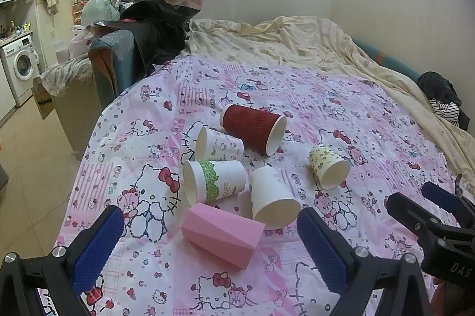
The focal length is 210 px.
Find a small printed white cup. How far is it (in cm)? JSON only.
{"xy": [220, 145], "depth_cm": 33.6}
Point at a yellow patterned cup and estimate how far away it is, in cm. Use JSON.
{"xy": [328, 166], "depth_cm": 31.9}
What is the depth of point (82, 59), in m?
0.634
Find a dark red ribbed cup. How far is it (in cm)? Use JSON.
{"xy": [253, 128], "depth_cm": 38.9}
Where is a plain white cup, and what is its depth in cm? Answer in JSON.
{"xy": [271, 197], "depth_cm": 25.2}
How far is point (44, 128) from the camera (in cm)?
126.5
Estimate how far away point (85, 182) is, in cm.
32.6
